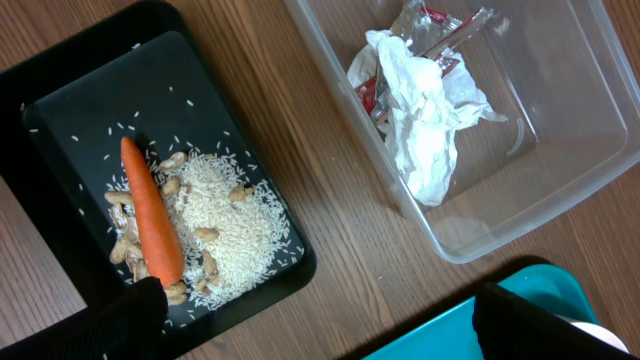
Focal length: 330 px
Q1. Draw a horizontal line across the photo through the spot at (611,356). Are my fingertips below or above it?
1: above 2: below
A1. 1

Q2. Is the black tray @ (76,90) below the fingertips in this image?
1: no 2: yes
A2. 1

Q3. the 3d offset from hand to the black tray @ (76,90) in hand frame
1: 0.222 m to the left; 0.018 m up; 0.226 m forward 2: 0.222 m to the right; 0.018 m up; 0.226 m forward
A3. 1

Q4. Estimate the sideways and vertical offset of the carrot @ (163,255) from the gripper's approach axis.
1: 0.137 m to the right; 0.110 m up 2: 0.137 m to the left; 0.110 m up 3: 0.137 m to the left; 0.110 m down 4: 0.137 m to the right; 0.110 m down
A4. 3

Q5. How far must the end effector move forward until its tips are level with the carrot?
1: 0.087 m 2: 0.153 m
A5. 2

